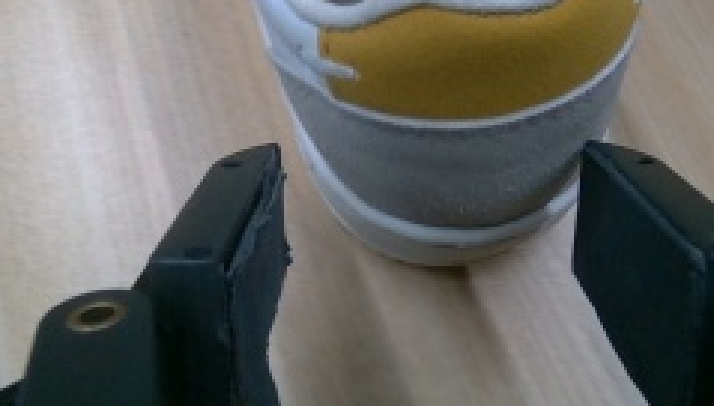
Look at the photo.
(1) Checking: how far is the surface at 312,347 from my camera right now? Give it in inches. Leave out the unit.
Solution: 5.1
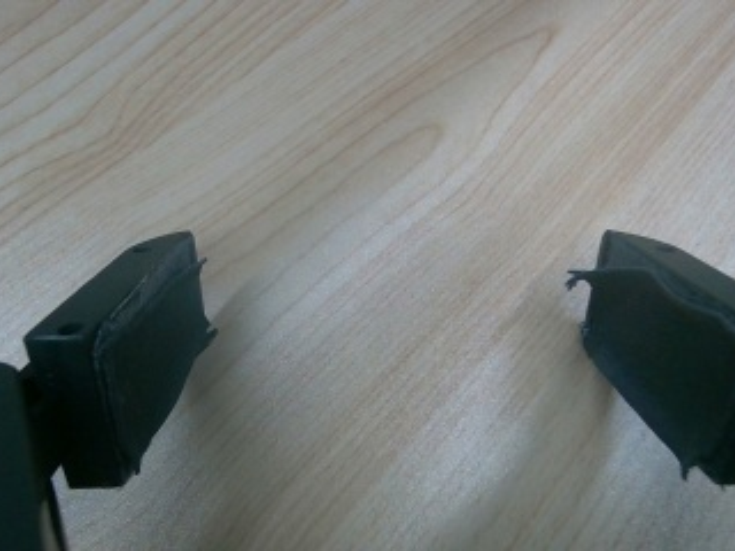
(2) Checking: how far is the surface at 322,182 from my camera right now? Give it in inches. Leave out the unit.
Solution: 4.6
